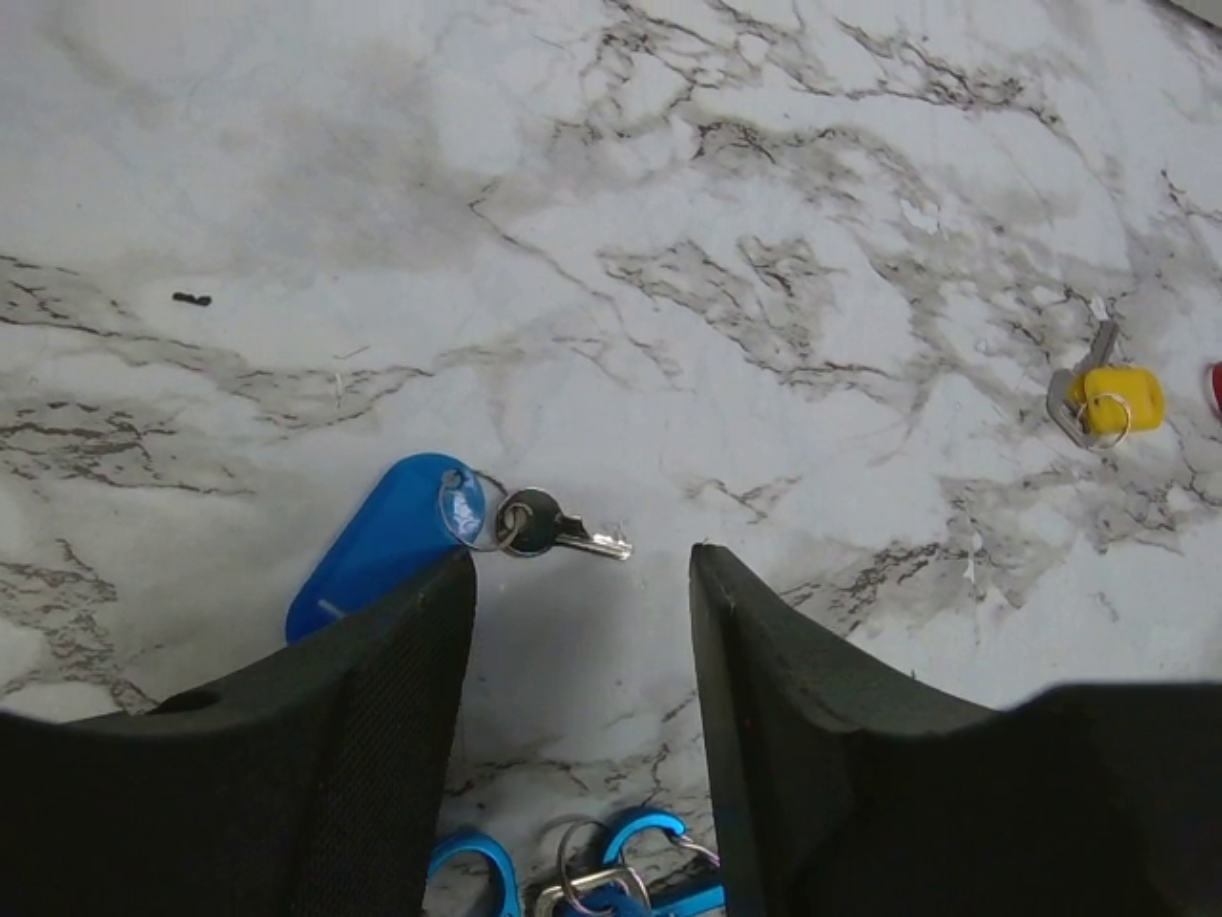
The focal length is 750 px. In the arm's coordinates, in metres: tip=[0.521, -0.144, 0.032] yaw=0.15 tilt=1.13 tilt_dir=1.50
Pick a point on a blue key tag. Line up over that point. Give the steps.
Blue key tag: at (396, 533)
Where the gripper would land: (556, 566)
Gap right in the picture ≈ -0.036 m
Gap up in the picture ≈ 0.005 m
Picture right, in the arm's axes = (cos(yaw), sin(yaw)) = (cos(0.15), sin(0.15)) = (0.989, 0.149)
Picture up, in the arm's axes = (-sin(yaw), cos(yaw)) = (-0.149, 0.989)
Move = gap right · picture right + gap up · picture up = -0.036 · (0.989, 0.149) + 0.005 · (-0.149, 0.989) = (-0.036, 0.000) m
Target = tip + move = (0.521, -0.144) + (-0.036, 0.000) = (0.485, -0.144) m
Distance to move = √((-0.036)² + 0.000²) = 0.036 m
Lined up already (within 0.02 m)? 0.036 ≥ 0.02, so no
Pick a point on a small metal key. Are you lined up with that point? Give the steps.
Small metal key: at (527, 507)
Where the gripper would land: (556, 566)
Gap right in the picture ≈ -0.007 m
Gap up in the picture ≈ 0.012 m
Picture right, in the arm's axes = (cos(yaw), sin(yaw)) = (cos(0.15), sin(0.15)) = (0.989, 0.149)
Picture up, in the arm's axes = (-sin(yaw), cos(yaw)) = (-0.149, 0.989)
Move = gap right · picture right + gap up · picture up = -0.007 · (0.989, 0.149) + 0.012 · (-0.149, 0.989) = (-0.009, 0.011) m
Target = tip + move = (0.521, -0.144) + (-0.009, 0.011) = (0.512, -0.133) m
Distance to move = √((-0.009)² + 0.011²) = 0.014 m
Lined up (within 0.02 m)? 0.014 < 0.02, so yes
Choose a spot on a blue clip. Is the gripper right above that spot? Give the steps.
Blue clip: at (468, 841)
Where the gripper would land: (556, 566)
Gap right in the picture ≈ -0.018 m
Gap up in the picture ≈ -0.053 m
Picture right, in the arm's axes = (cos(yaw), sin(yaw)) = (cos(0.15), sin(0.15)) = (0.989, 0.149)
Picture up, in the arm's axes = (-sin(yaw), cos(yaw)) = (-0.149, 0.989)
Move = gap right · picture right + gap up · picture up = -0.018 · (0.989, 0.149) + (-0.053) · (-0.149, 0.989) = (-0.010, -0.055) m
Target = tip + move = (0.521, -0.144) + (-0.010, -0.055) = (0.511, -0.199) m
Distance to move = √((-0.010)² + (-0.055)²) = 0.056 m
Lined up (within 0.02 m)? 0.056 ≥ 0.02, so no
